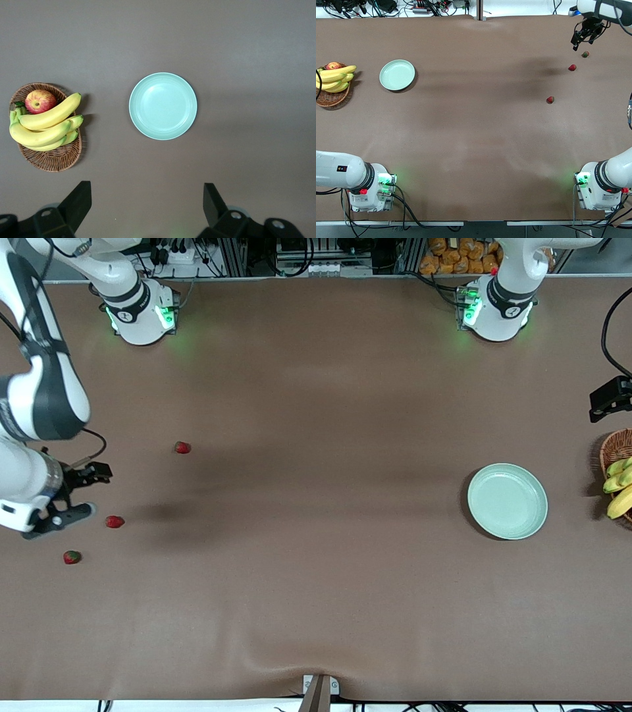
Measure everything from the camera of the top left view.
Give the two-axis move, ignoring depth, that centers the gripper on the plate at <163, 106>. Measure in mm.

20 millimetres right, then 71 millimetres up.

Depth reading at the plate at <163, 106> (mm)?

578 millimetres.

